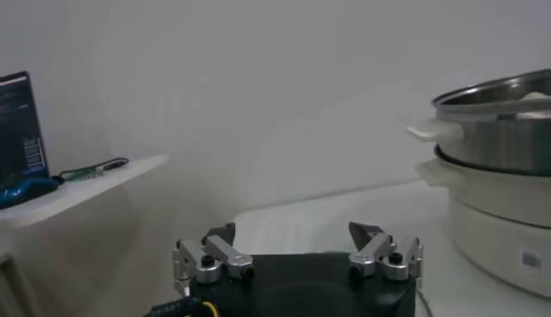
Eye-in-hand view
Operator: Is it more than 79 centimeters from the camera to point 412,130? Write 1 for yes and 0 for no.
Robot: 0
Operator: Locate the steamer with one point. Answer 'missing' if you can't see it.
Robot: 504,129
